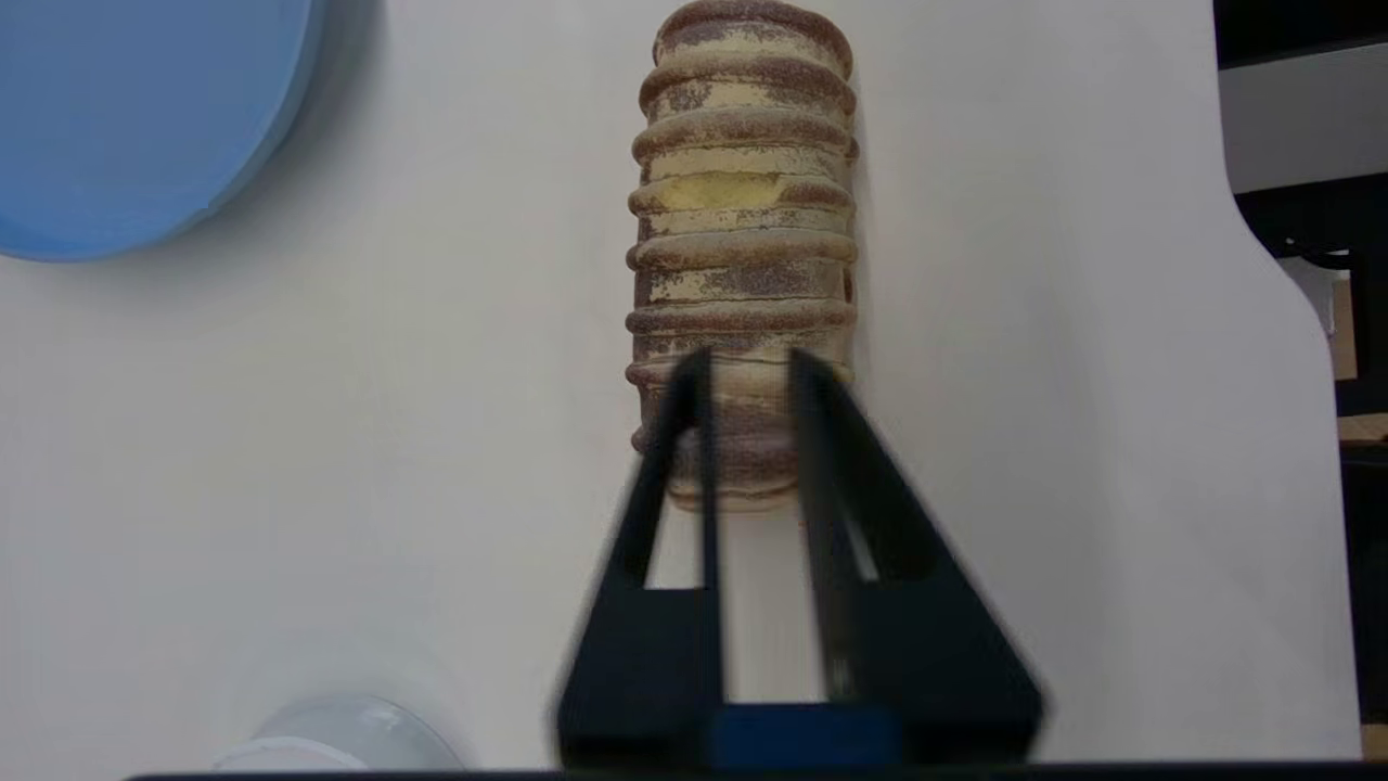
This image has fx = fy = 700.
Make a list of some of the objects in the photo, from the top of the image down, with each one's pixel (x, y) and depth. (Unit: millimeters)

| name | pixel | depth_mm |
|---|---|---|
| blue plate | [125, 125] | 251 |
| clear plastic cup | [338, 732] | 242 |

